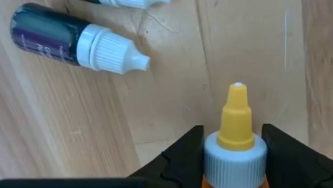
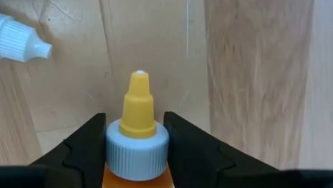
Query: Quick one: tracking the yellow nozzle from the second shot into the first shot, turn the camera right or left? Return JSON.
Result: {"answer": "right"}
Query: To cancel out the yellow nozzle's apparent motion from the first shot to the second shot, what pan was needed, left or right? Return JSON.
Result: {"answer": "left"}
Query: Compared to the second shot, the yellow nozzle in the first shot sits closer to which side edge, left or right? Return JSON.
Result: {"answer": "right"}
